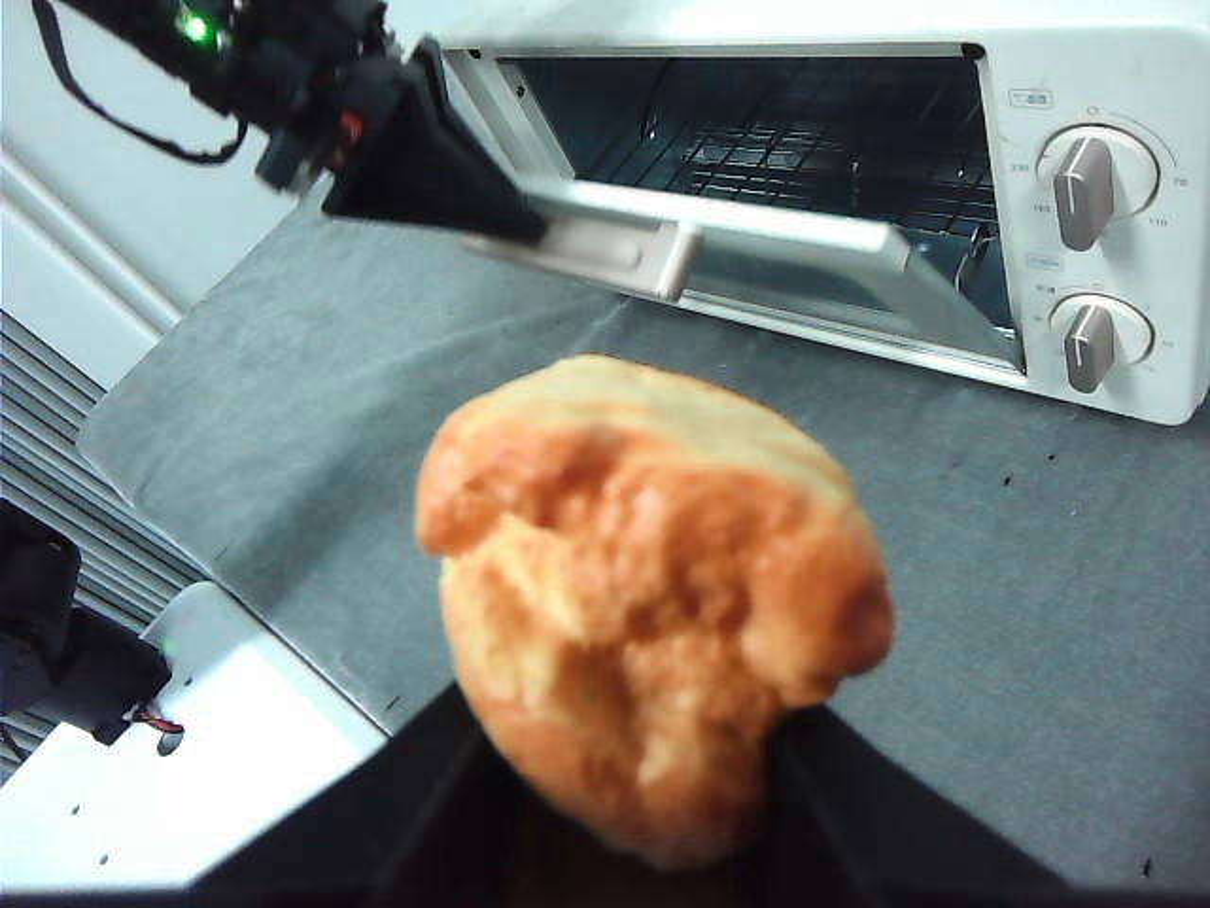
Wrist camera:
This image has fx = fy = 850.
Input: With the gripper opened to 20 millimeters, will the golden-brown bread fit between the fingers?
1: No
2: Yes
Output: 1
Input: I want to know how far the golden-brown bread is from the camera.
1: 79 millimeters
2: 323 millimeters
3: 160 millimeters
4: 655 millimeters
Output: 1
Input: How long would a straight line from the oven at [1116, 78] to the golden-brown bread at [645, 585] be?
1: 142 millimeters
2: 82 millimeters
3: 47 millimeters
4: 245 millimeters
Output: 4
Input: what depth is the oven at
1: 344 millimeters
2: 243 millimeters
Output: 2
